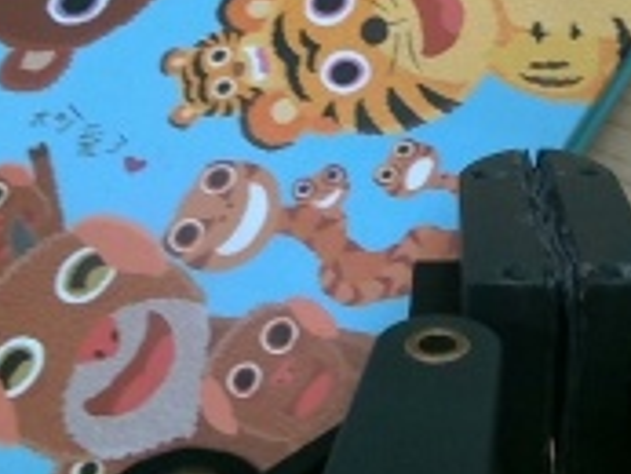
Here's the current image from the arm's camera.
1. How far away does the animal picture book located at (60,100) sit from the point where this was shot?
13.9 cm
2. Checking: how far is pixel (45,388) from my camera right now?
11.6 cm
3. Less than 20 cm from the camera: is that where pixel (114,366) is?
yep
4. the depth at pixel (162,147)?
13.0 cm
